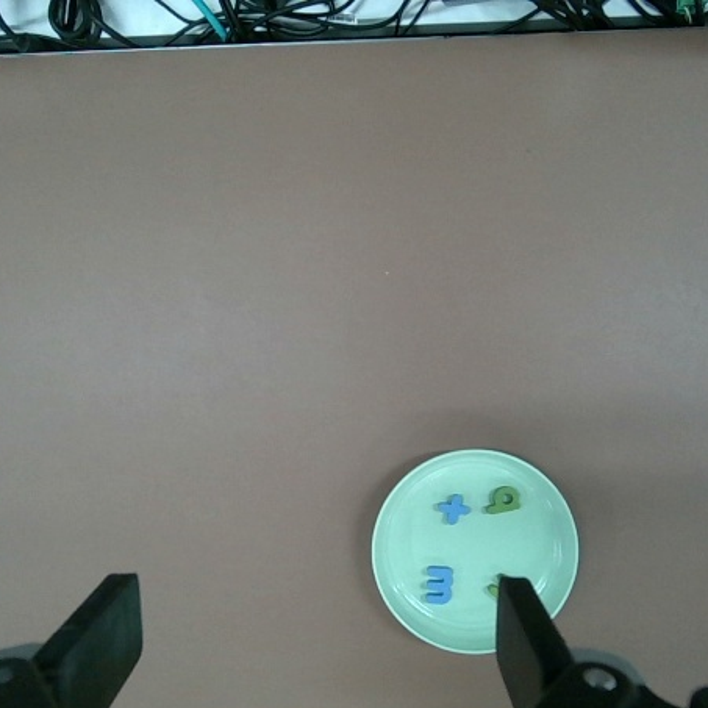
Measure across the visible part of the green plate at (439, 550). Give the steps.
Actual size ≈ 20.0 cm
Edge pixels: (383, 599), (561, 497)
Size in pixels = √((561 − 383)² + (599 − 497)²) = 205 px
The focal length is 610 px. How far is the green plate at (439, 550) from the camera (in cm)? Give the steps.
Distance = focal length × actual size ÷ size in pixels = 610 × 20.0 ÷ 205 = 59.5 cm
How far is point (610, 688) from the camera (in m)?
0.10
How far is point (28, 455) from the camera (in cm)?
62.0
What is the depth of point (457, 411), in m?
0.61
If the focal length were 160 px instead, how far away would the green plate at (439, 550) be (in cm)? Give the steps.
Distance = focal length × actual size ÷ size in pixels = 160 × 20.0 ÷ 205 = 15.6 cm
